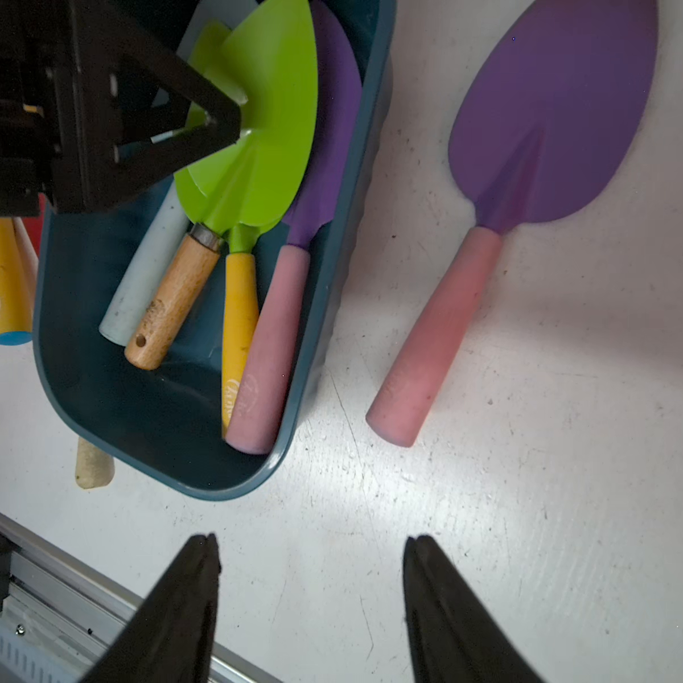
[request] A hand reaching in from which edge of the photo is less likely to knock the purple shovel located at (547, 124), left or right?
[A] left
[B] right
[reply] [A] left
[request] Seen by the camera, which item is not farther right, the purple shovel or the pink handle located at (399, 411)?
[A] the pink handle
[B] the purple shovel
[reply] [A] the pink handle
